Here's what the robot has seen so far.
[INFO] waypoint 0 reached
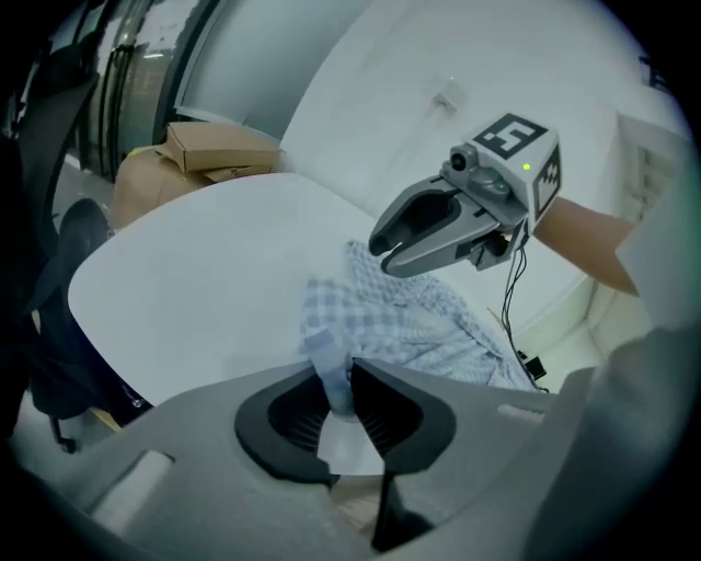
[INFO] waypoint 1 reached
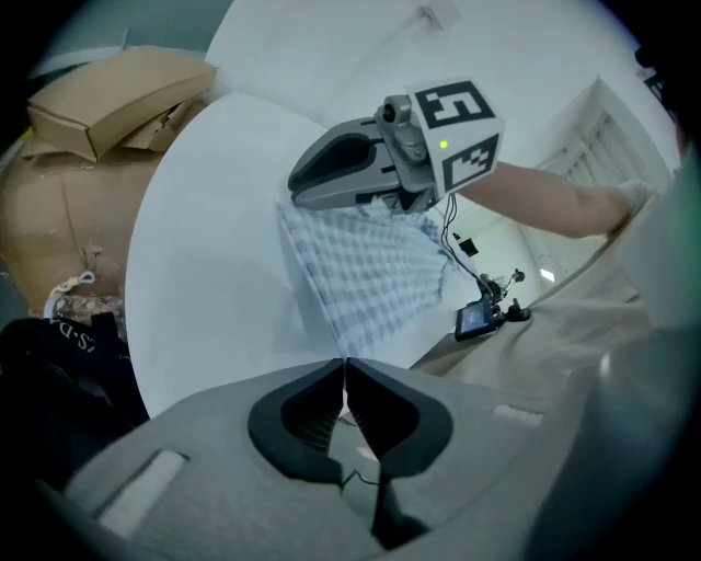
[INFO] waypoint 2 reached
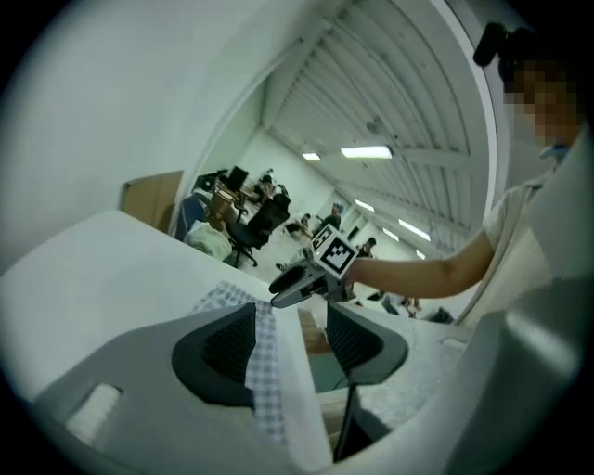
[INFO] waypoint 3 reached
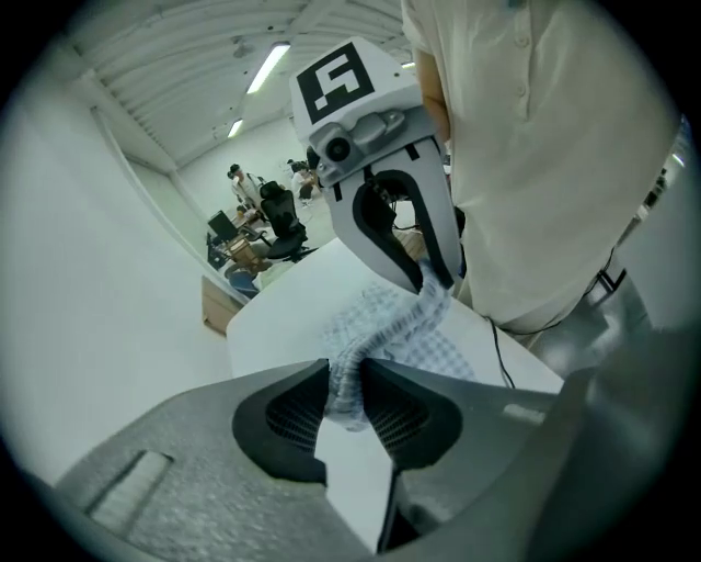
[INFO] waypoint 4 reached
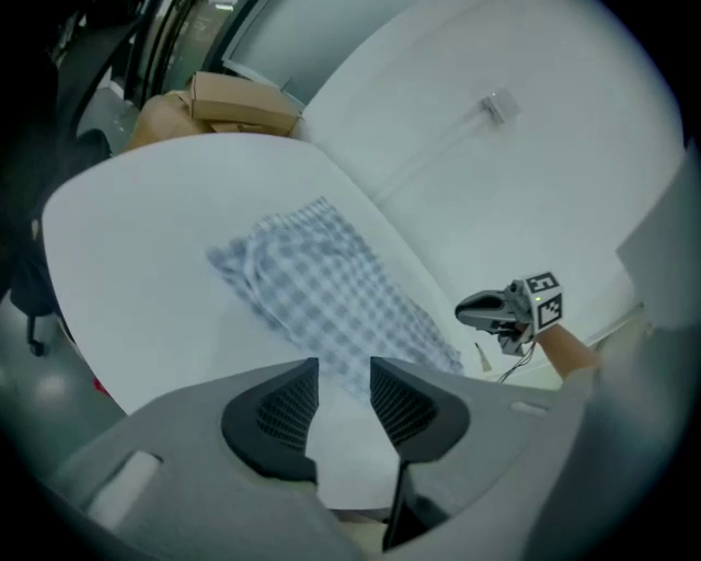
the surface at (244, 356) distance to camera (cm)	12
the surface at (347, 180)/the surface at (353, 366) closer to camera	surface at (353, 366)
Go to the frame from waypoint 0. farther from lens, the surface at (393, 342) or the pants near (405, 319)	pants near (405, 319)
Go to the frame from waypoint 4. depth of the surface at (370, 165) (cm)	46
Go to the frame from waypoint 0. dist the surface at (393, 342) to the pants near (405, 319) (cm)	6
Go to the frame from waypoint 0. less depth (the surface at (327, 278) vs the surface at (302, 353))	surface at (302, 353)
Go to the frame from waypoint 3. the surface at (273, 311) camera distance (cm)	52
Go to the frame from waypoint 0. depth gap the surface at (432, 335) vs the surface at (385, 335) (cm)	5
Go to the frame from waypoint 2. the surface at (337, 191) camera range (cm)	466
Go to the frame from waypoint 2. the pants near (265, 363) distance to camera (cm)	20
